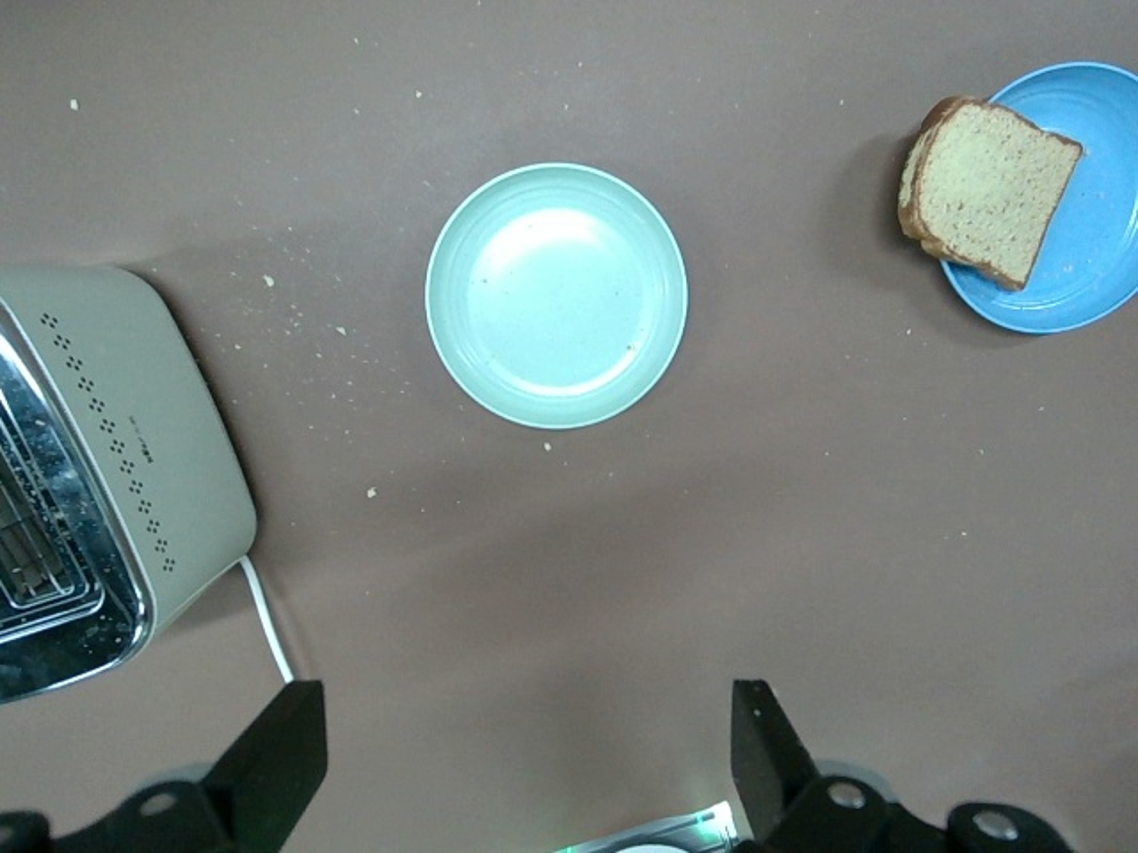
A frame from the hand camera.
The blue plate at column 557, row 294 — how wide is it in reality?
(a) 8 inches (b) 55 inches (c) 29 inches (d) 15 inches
a
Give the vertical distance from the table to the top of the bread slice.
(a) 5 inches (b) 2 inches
b
